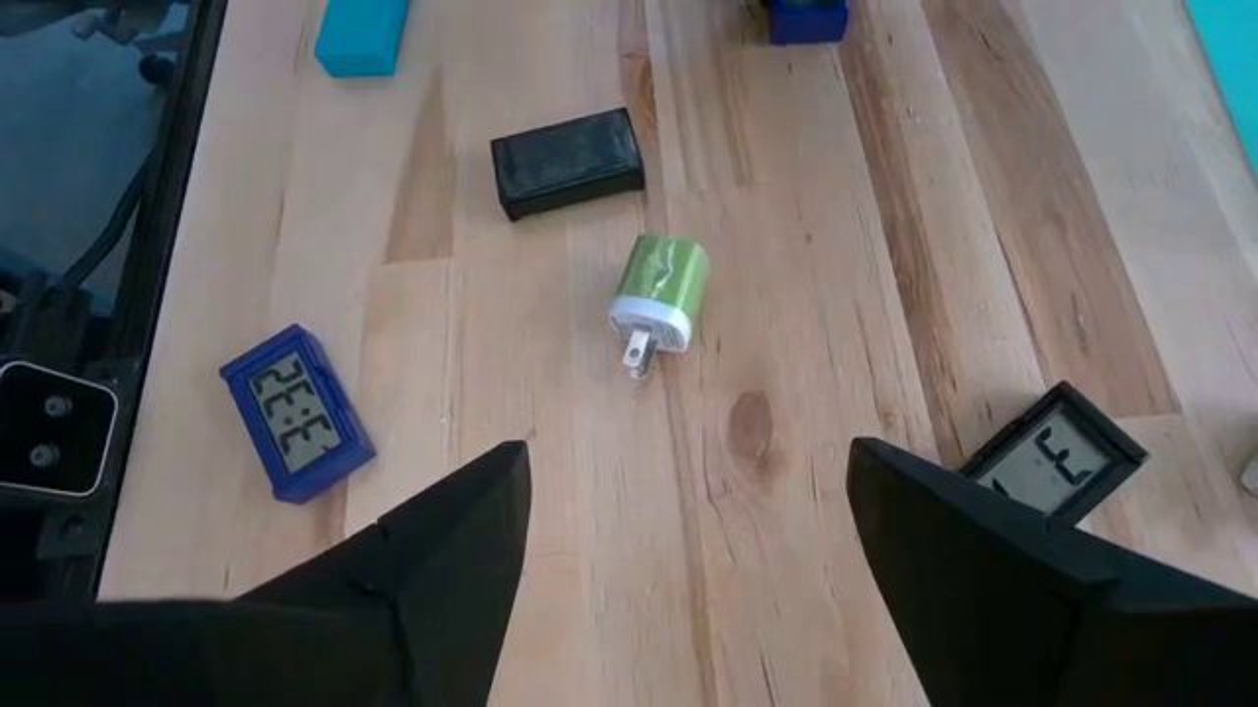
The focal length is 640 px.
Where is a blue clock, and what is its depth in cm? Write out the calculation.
Position in the image: (303, 423)
Edges: (253, 437), (343, 389)
Apparent size = √((343 − 253)² + (437 − 389)²) = 102 px
Real size ≈ 3.7 cm
Depth = focal length × real size / apparent size = 640 × 3.7 / 102 = 23.2 cm
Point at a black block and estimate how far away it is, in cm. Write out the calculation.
Position in the image: (571, 163)
Edges: (497, 181), (636, 147)
Apparent size = √((636 − 497)² + (181 − 147)²) = 143 px
Real size ≈ 6.1 cm
Depth = focal length × real size / apparent size = 640 × 6.1 / 143 = 27.3 cm
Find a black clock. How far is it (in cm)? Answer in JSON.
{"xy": [1064, 454], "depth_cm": 21.3}
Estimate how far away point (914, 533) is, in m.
0.085
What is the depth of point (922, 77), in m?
0.289
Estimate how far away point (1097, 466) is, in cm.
21.1
